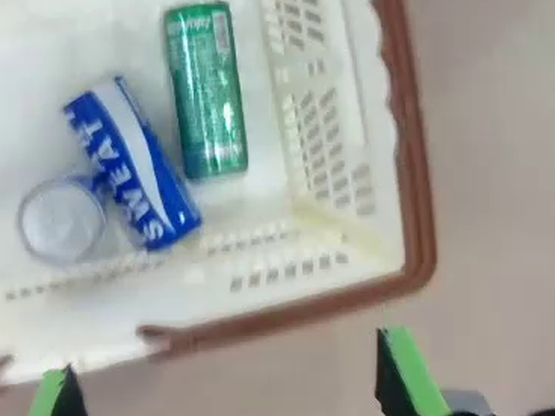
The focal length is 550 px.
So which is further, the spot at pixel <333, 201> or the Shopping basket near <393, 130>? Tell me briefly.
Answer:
Looks like the spot at pixel <333, 201>.
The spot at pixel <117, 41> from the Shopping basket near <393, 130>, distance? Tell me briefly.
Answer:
Just about 24.4 cm.
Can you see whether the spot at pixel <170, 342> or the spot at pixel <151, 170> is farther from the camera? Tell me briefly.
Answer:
The spot at pixel <151, 170>.
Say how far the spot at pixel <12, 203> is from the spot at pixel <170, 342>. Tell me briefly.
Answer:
Somewhere around 22.8 cm.
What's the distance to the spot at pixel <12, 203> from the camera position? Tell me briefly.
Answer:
Looks like 40.2 cm.
